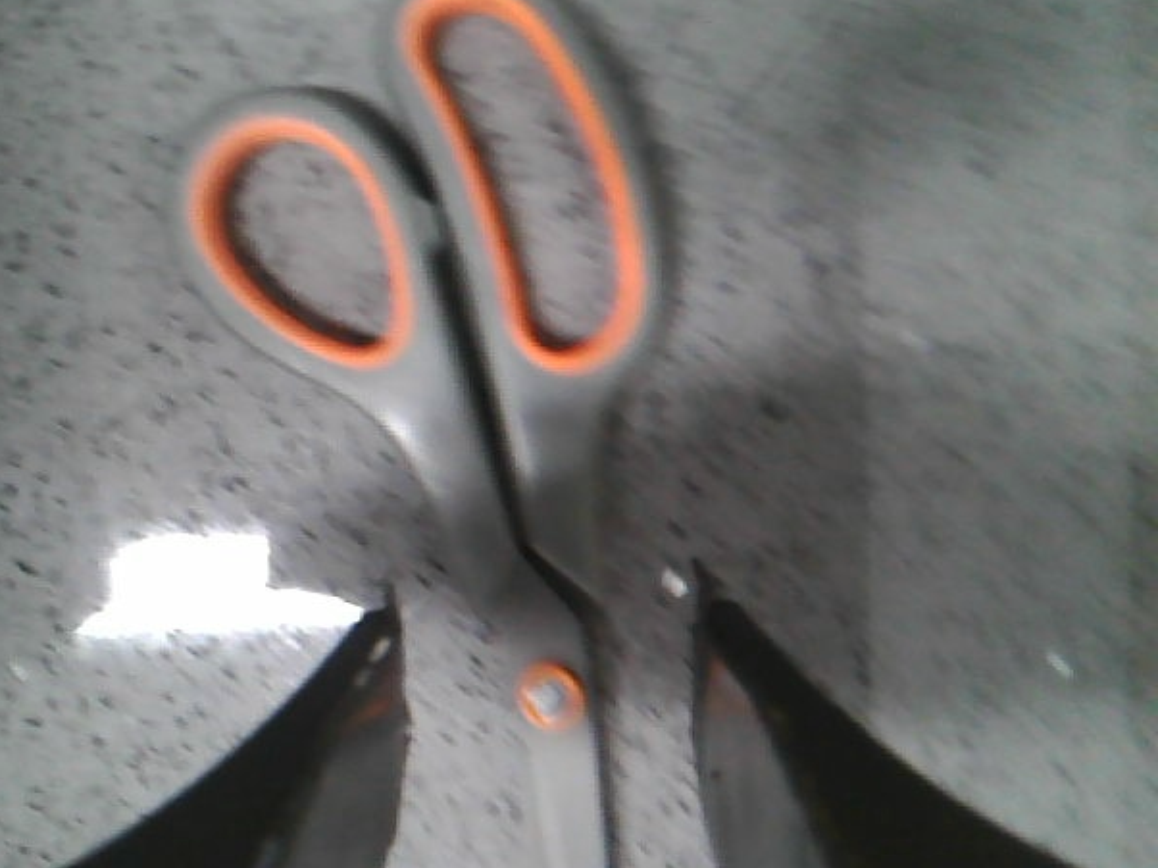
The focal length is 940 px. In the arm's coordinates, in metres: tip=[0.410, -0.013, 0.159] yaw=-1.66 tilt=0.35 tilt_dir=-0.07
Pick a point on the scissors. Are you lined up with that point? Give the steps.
Scissors: at (510, 476)
Spot straight below the gripper: (554, 606)
Error right in the picture ≈ -0.007 m
Error up in the picture ≈ 0.022 m
Picture right, in the arm's axes = (cos(yaw), sin(yaw)) = (cos(-1.66), sin(-1.66)) = (-0.089, -0.996)
Picture up, in the arm's axes = (-sin(yaw), cos(yaw)) = (0.996, -0.089)
Move = error right * picture right + error up * picture up = -0.007 * (-0.089, -0.996) + 0.022 * (0.996, -0.089) = (0.023, 0.005) m
Target = tip + move = (0.410, -0.013) + (0.023, 0.005) = (0.433, -0.008) m
Length of the move = sqrt(0.023^2 + 0.005^2) = 0.024 m
Lined up (within 0.02 m)? 0.024 >= 0.02, so no
